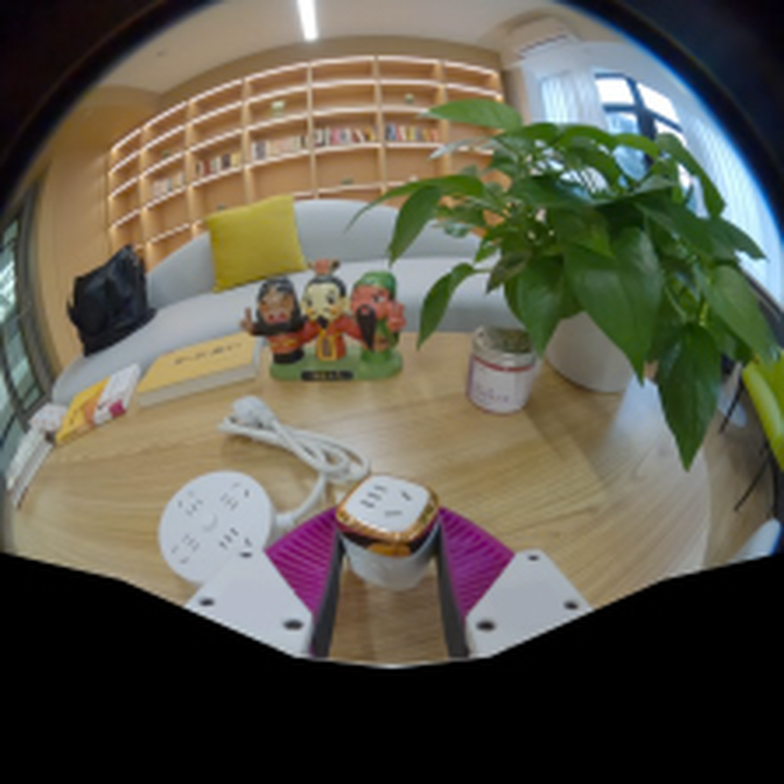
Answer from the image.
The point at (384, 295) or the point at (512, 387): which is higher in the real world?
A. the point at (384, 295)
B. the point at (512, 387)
A. the point at (384, 295)
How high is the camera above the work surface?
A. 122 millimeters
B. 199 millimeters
B. 199 millimeters
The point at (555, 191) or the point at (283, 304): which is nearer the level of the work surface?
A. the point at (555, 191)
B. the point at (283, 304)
B. the point at (283, 304)
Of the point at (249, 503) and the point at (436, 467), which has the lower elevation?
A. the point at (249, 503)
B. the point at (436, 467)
B. the point at (436, 467)
